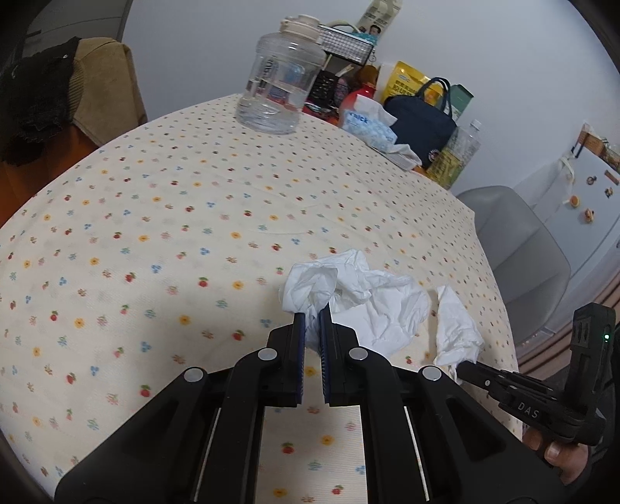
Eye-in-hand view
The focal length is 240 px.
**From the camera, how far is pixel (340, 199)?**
11.9 inches

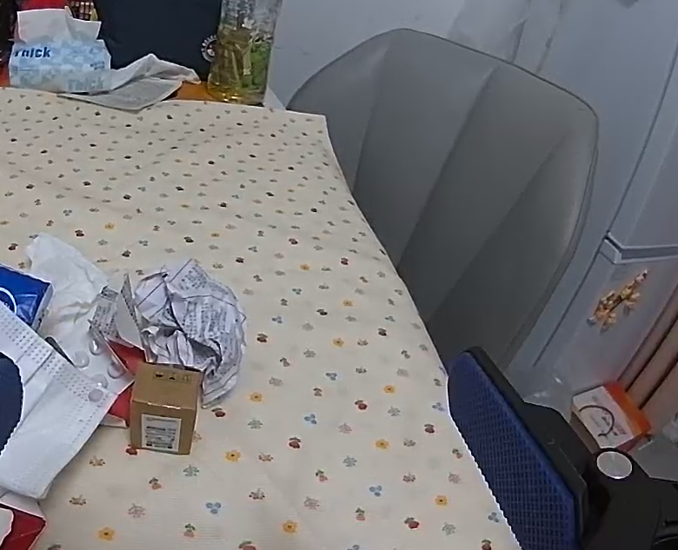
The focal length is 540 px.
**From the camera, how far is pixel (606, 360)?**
52.9 inches

